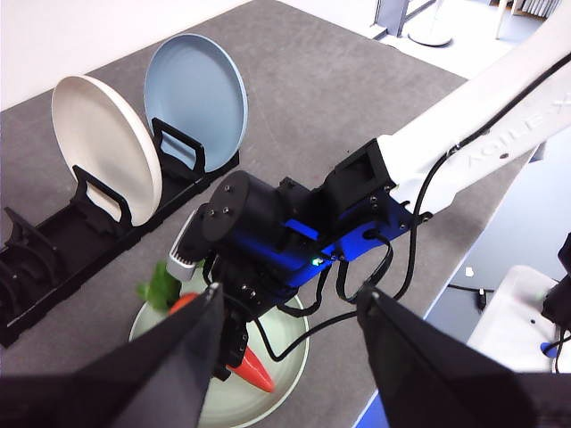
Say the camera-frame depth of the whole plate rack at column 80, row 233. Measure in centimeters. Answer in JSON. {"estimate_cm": 57.0}
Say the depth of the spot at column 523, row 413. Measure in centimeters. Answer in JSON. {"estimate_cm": 5.4}
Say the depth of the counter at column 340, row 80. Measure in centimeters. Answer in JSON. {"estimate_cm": 86.2}
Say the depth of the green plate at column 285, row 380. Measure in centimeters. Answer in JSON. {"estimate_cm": 45.0}
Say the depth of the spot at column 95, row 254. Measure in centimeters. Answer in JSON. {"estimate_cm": 53.2}
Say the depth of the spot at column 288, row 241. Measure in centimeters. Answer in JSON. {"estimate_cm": 30.9}
